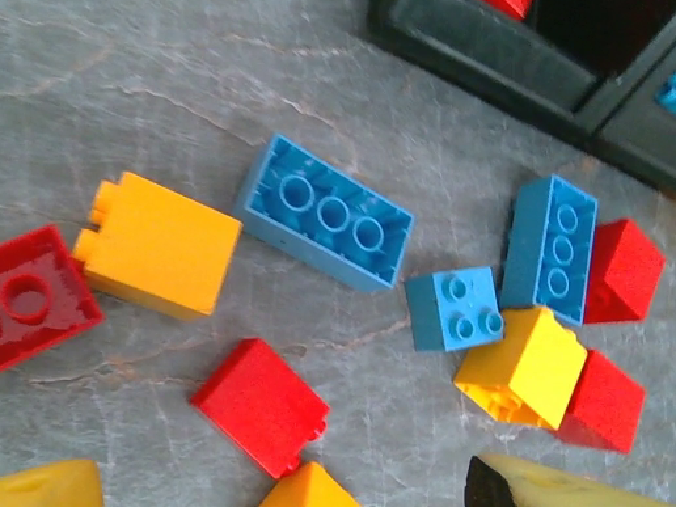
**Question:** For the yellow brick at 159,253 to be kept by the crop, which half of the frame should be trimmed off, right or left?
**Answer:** right

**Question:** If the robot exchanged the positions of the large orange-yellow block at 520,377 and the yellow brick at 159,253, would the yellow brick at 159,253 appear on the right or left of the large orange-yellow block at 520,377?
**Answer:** right

